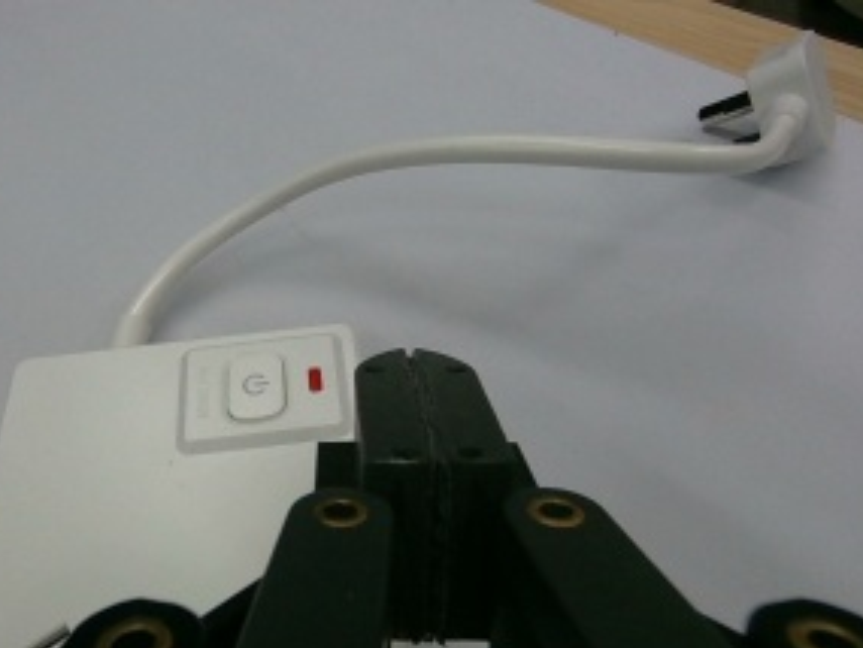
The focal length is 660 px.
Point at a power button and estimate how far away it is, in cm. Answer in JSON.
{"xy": [258, 392], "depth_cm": 14.9}
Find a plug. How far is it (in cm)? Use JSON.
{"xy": [788, 89], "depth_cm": 19.9}
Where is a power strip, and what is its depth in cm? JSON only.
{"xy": [152, 476], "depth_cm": 14.0}
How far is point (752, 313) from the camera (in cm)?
18.9
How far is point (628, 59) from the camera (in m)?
0.269
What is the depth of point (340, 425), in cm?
14.4
